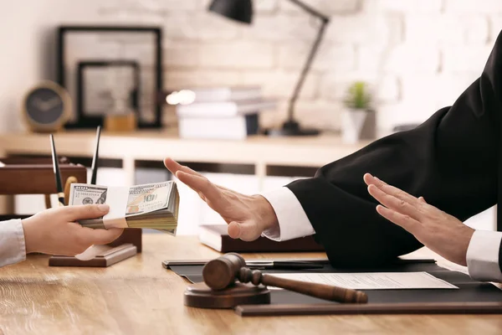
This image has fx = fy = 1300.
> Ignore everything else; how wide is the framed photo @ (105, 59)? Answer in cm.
Something like 30.3 centimetres.
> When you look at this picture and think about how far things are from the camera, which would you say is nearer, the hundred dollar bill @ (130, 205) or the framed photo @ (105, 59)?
The hundred dollar bill is closest.
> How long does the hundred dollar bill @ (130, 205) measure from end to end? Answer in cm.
It measures roughly 15.3 centimetres.
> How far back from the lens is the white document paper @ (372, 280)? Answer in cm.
Estimated at 179.6 centimetres.
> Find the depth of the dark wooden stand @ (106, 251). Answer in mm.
About 1987 millimetres.
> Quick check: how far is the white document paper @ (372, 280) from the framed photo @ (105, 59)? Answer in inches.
Straight line: 84.6 inches.
